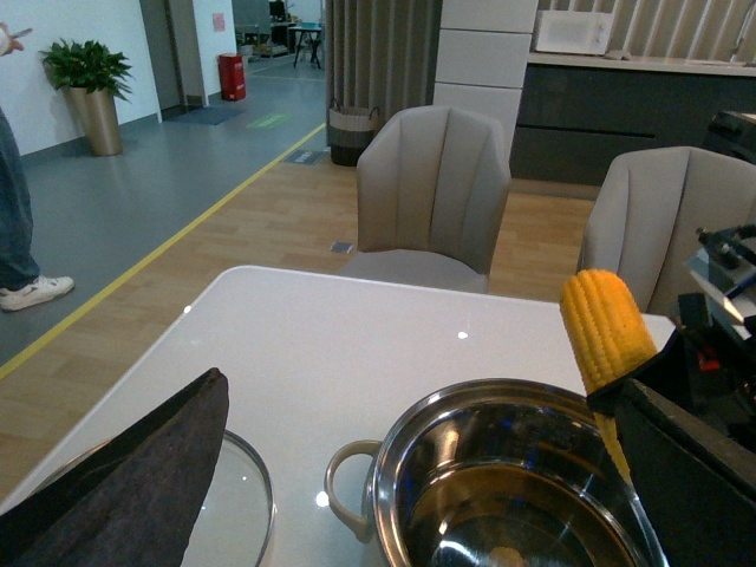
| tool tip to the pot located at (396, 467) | 27.0 centimetres |
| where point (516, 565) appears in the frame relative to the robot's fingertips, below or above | below |
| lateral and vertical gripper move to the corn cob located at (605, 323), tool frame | right by 12.2 centimetres; down by 8.1 centimetres |
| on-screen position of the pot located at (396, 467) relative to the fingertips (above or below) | below |
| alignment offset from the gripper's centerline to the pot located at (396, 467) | right by 0.6 centimetres; down by 21.8 centimetres |
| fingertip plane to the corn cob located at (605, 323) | 14.5 centimetres |
